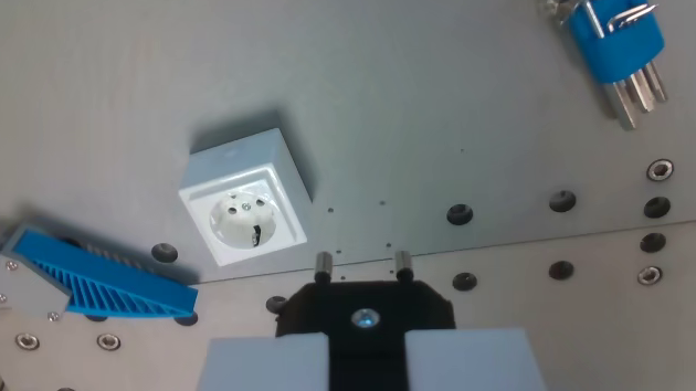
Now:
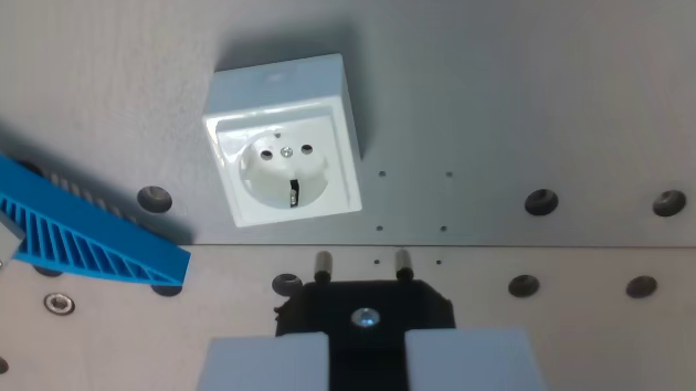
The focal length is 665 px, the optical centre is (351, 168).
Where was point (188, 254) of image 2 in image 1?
[196, 291]
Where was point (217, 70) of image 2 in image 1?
[191, 153]
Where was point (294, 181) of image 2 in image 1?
[256, 226]
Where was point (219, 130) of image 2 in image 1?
[191, 199]
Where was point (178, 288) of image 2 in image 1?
[194, 318]
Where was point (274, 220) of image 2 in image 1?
[244, 258]
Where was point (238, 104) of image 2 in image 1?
[202, 178]
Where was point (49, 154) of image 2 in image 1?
[82, 230]
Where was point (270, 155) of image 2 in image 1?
[234, 210]
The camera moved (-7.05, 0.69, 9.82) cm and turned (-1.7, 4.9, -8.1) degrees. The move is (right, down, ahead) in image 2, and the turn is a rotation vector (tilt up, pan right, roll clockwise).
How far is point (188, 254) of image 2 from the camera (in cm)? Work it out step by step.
In image 1: (196, 291)
Lens distortion: small
With the camera's turn undone = (196, 291) rotated by (1.7, -4.9, 8.1) degrees = (121, 246)
Parallax in x = 121 - 188 = -67 px
Pixels from centre = 121 - 351 = -230 px
Depth = (focal length × move right - pixels from centre × move ahead) / parallax = (665 × (-7.05) - (-230) × 9.82) / (-67) = (-4688.25 - (-2258.6)) / (-67) = -2429.65 / (-67) = 36.3 cm
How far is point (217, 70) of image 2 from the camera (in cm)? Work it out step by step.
In image 1: (191, 153)
Lens distortion: small
With the camera's turn undone = (191, 153) rotated by (1.7, -4.9, 8.1) degrees = (135, 106)
Parallax in x = 135 - 217 = -82 px
Pixels from centre = 135 - 351 = -216 px
Depth = (focal length × move right - pixels from centre × move ahead) / parallax = (665 × (-7.05) - (-216) × 9.82) / (-82) = (-4688.25 - (-2121.12)) / (-82) = -2567.13 / (-82) = 31.3 cm
